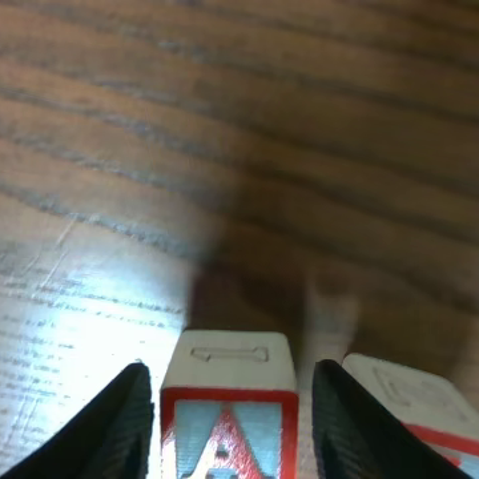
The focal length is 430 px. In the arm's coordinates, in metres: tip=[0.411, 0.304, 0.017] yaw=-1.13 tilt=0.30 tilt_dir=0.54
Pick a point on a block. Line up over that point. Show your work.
Block: pixel (228, 394)
Going straight down, the gripper lands at: (225, 396)
Error right in the image ~ 0.001 m
Error up in the image ~ 0.005 m
Image right, in the arm's axes = (cos(yaw), sin(yaw)) = (cos(-1.13), sin(-1.13)) = (0.427, -0.904)
Image up, in the arm's axes = (-sin(yaw), cos(yaw)) = (0.904, 0.427)
Move = error right * image right + error up * image up = 0.001 * (0.427, -0.904) + 0.005 * (0.904, 0.427) = (0.005, 0.001) m
Target = tip + move = (0.411, 0.304) + (0.005, 0.001) = (0.416, 0.305) m
Distance to move = sqrt(0.005**2 + 0.001**2) = 0.005 m
Lined up already (within 0.02 m)? 0.005 < 0.02, so yes
